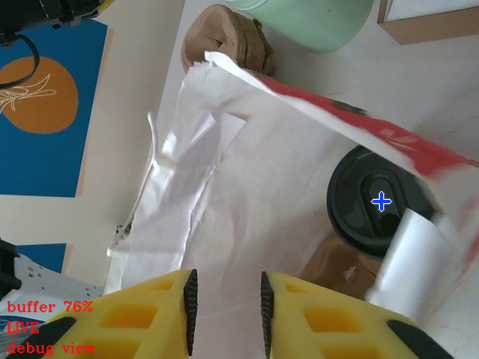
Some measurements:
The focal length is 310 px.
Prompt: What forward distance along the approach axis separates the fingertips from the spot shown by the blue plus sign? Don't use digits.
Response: four inches

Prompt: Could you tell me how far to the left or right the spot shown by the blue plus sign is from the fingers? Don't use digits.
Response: four inches to the right

